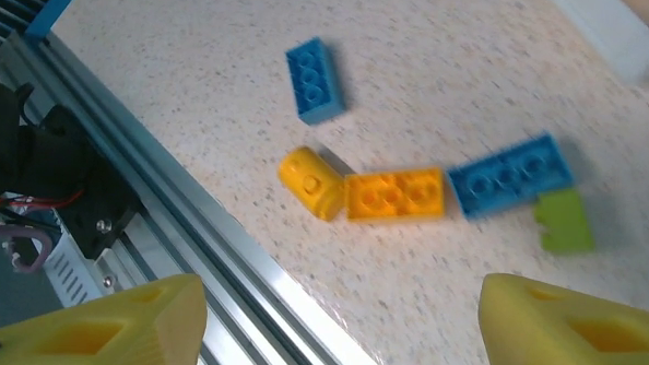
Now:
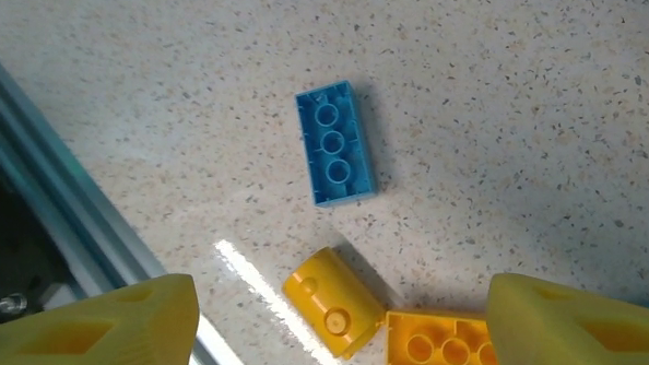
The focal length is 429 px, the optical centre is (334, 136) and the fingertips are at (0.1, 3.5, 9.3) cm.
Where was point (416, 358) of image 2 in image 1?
[366, 203]
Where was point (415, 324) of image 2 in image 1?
[366, 182]
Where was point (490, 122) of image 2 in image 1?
[419, 52]
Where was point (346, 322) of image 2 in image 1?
[317, 184]
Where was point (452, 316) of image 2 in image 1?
[391, 172]
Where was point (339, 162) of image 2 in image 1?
[314, 88]
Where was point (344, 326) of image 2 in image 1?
[315, 185]
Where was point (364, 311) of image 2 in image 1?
[330, 179]
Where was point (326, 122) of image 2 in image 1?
[304, 64]
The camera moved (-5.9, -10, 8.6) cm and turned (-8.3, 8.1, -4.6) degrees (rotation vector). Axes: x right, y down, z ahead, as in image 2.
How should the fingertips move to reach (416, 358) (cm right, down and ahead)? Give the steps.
Match in image 1: (366, 203)
Lens distortion: small
Without the rotation = (366, 203) rotated by (8.3, -8.1, 4.6) degrees = (302, 140)
Disparity in y = 140 - 358 = -218 px
Pixels from centre = 140 - 136 = 4 px
Depth = (focal length · move down - pixels from centre · move ahead) / disparity = (429 · (-10) - 4 · 8.6) / (-218) = (-4290 - 34.4) / (-218) = -4324.4 / (-218) = 19.8 cm
Right of the camera ≈ 3.8 cm
Down from the camera ≈ 10.4 cm
From the fingertips = (right, down, depth) - fingertips = (3.8, 10.4, 19.8) - (0.1, 3.5, 9.3) = (3.7, 6.9, 10.5) cm
Between the fingers? no
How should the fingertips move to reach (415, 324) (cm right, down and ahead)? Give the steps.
Match in image 1: (366, 182)
Lens distortion: small
Without the rotation = (366, 182) rotated by (8.3, -8.1, 4.6) degrees = (304, 120)
Disparity in y = 120 - 324 = -204 px
Pixels from centre = 120 - 136 = -16 px
Depth = (focal length · move down - pixels from centre · move ahead) / disparity = (429 · (-10) - (-16) · 8.6) / (-204) = (-4290 - (-137.6)) / (-204) = -4152.4 / (-204) = 20.4 cm
Right of the camera = (x - centre x) · depth / focal length = (415 - 334) · 20.4 / 429 = 3.9 cm
Down from the camera = (y - centre y) · depth / focal length = (324 - 136) · 20.4 / 429 = 8.9 cm
From the fingertips = (right, down, depth) - fingertips = (3.9, 8.9, 20.4) - (0.1, 3.5, 9.3) = (3.8, 5.4, 11.1) cm
Between the fingers? no
